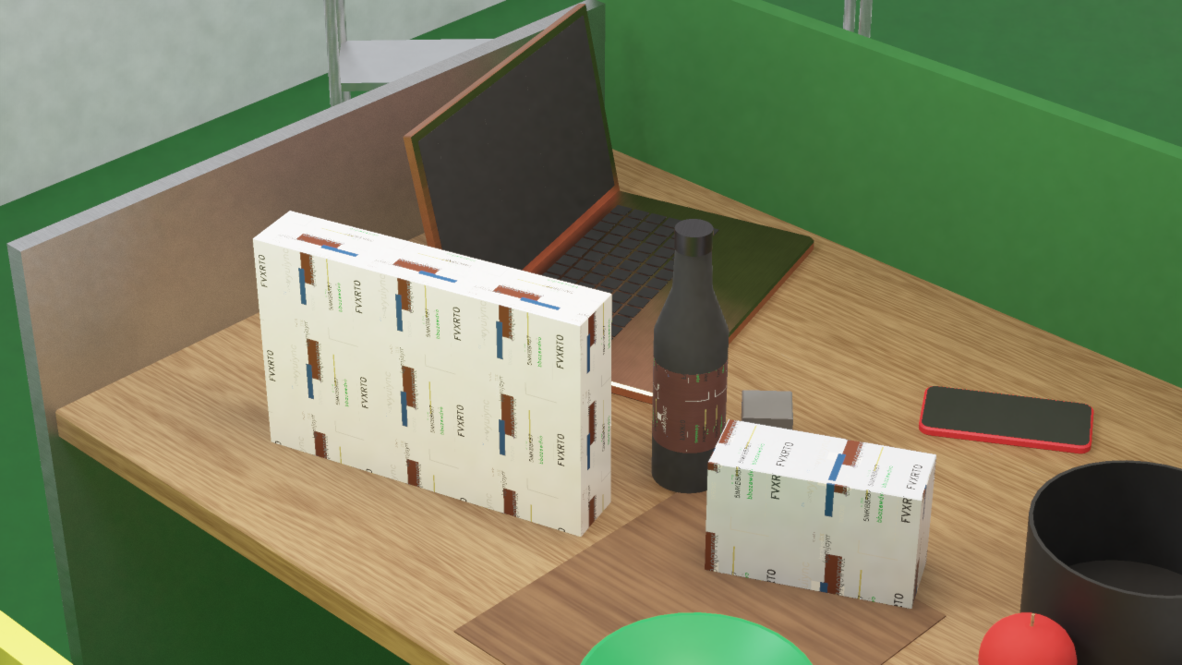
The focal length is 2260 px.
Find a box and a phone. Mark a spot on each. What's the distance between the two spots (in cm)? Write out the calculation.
Box: at (819, 513), depth ≈ 170.0 cm
Phone: at (1007, 419), depth ≈ 192.9 cm
Offset across the image ≈ 19.3 cm
Depth offset = 192.9 − 170.0 = 22.9 cm
Straight-line distance = √(offset across the image² + depth offset²) = √(19.3² + 22.9²) = 29.9 cm
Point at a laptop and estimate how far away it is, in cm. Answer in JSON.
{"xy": [566, 202], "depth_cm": 218.8}
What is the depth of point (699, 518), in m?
1.82
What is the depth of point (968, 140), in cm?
204.6
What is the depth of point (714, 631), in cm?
166.8
